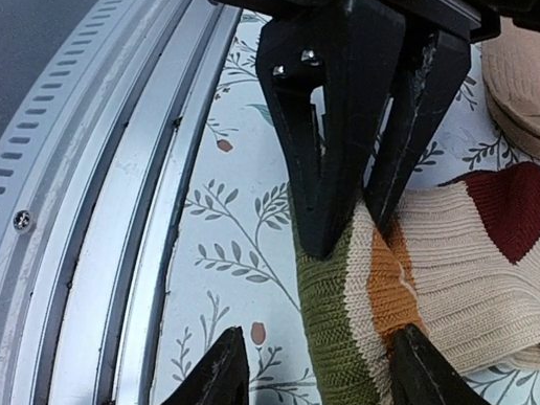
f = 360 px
which direction in depth does the brown sock seen at <531, 96> travel to get to the floral cloth seen at <231, 277>: farther from the camera or closer to it?

closer

in the photo, does the brown sock seen at <531, 96> have to go down or up to get to the floral cloth seen at <231, 277>?

down

Horizontally in the photo, is the path from the floral cloth seen at <231, 277> to the brown sock seen at <531, 96> to the right or to the left?

right

